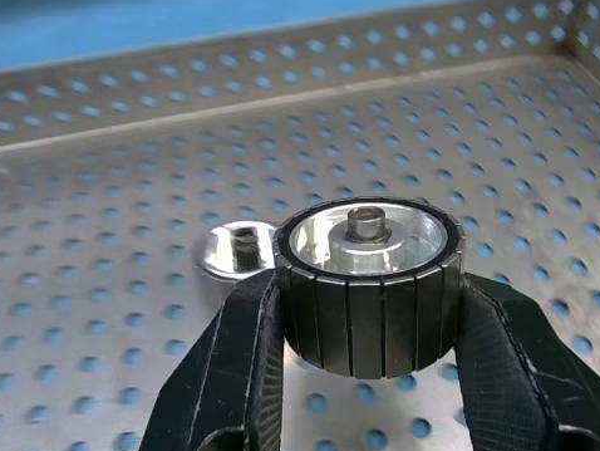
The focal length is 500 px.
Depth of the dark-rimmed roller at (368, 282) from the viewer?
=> 0.081 metres
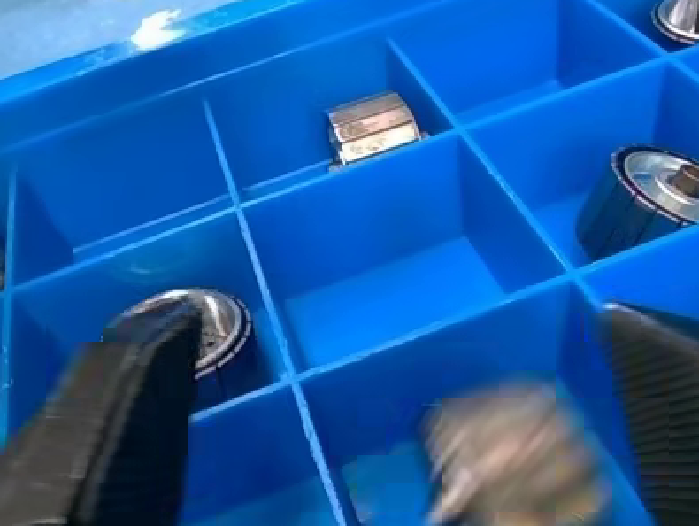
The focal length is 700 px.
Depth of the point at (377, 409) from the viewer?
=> 0.137 metres
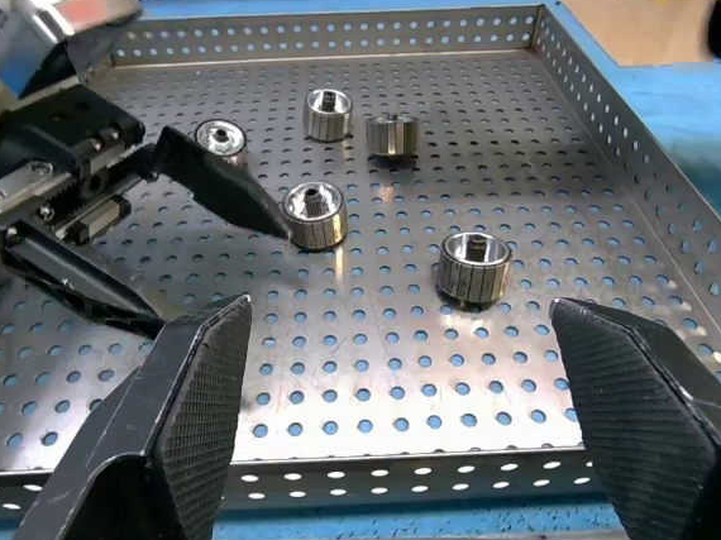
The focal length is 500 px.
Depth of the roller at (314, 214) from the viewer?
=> 0.287 metres
